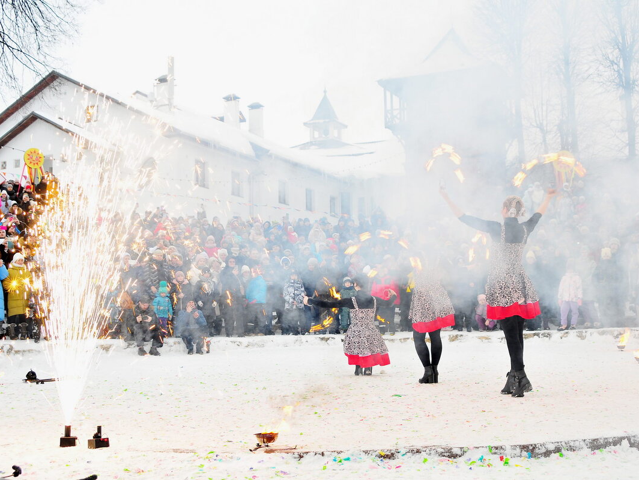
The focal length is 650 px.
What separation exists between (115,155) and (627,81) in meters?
17.3

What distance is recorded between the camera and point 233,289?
1315cm

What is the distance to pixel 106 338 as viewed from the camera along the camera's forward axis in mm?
12476

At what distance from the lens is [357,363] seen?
8869mm

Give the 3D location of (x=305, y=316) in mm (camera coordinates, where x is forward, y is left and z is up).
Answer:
(13614, 295, -1592)

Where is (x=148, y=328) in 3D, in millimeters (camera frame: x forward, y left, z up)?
(11870, 3121, -1603)

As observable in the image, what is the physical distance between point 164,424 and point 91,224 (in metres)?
7.83

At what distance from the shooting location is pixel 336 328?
13.9 m

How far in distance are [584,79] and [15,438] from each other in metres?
9.08

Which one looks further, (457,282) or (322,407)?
(457,282)

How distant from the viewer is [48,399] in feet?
23.8

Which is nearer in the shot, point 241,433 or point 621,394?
point 241,433

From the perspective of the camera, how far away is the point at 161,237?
13277 mm

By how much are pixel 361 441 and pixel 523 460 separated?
3.86 ft

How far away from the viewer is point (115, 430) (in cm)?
553

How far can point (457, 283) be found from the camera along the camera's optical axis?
13.0m

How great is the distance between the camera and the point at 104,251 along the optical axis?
13.3m

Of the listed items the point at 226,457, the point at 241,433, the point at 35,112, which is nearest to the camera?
the point at 226,457

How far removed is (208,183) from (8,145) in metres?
7.94

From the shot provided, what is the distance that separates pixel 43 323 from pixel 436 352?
318 inches

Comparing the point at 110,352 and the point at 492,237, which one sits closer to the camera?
the point at 492,237

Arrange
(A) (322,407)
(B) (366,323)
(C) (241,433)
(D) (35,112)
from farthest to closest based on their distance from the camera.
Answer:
1. (D) (35,112)
2. (B) (366,323)
3. (A) (322,407)
4. (C) (241,433)

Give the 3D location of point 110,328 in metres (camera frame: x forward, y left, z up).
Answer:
(12.50, 4.00, -1.70)
